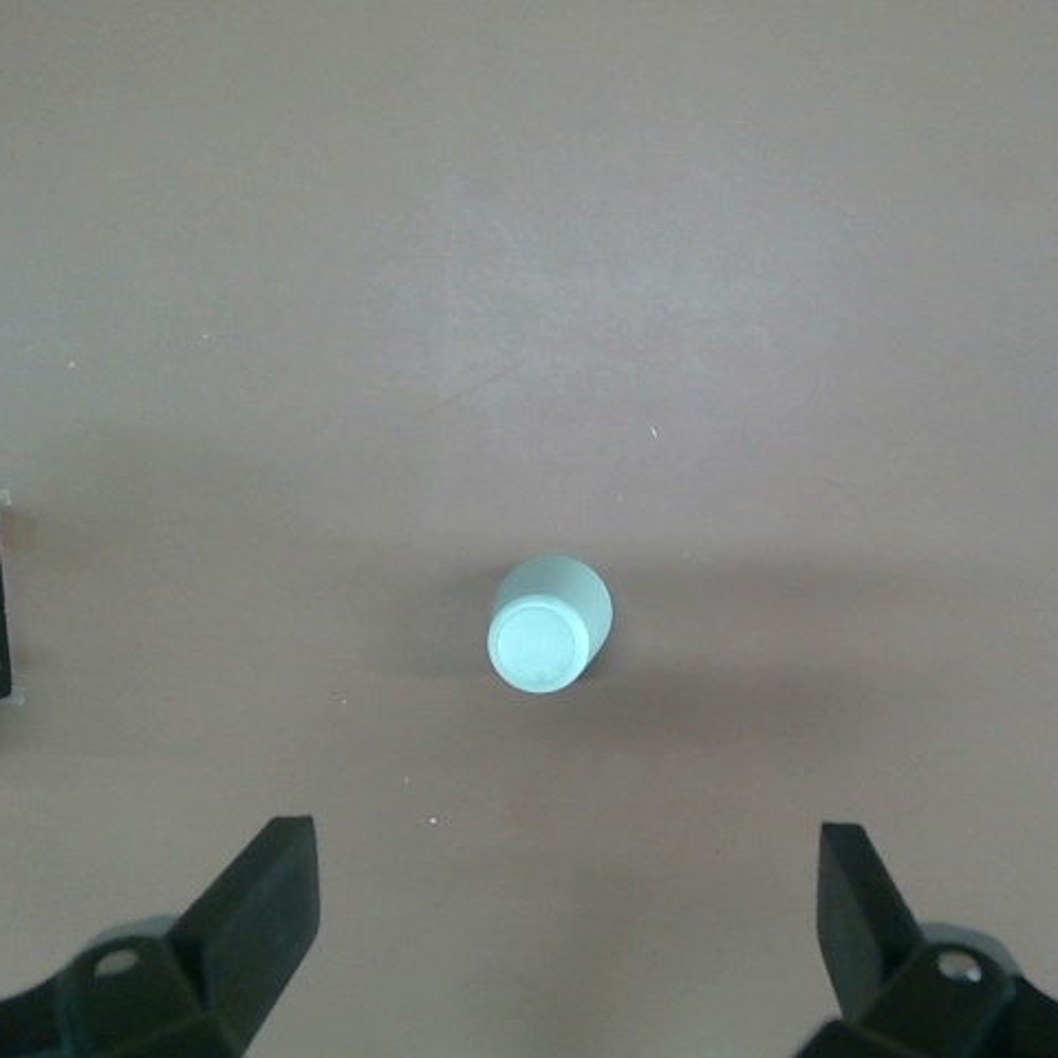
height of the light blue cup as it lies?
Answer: 85 millimetres
